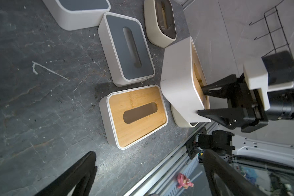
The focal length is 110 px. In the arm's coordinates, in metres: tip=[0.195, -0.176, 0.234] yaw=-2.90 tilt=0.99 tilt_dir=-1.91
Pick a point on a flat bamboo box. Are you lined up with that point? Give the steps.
Flat bamboo box: at (136, 116)
Spot straight below the gripper: (89, 142)
Error right in the image ≈ 0.088 m
Error up in the image ≈ 0.055 m
Image right, in the arm's axes = (cos(yaw), sin(yaw)) = (cos(-2.90), sin(-2.90)) = (-0.971, -0.239)
Image up, in the arm's axes = (-sin(yaw), cos(yaw)) = (0.239, -0.971)
Move = error right * image right + error up * image up = 0.088 * (-0.971, -0.239) + 0.055 * (0.239, -0.971) = (-0.072, -0.074) m
New position = tip + move = (0.195, -0.176) + (-0.072, -0.074) = (0.123, -0.250) m
Distance to move = sqrt((-0.072)^2 + (-0.074)^2) = 0.103 m
Lined up (within 0.02 m)? 0.103 >= 0.02, so no
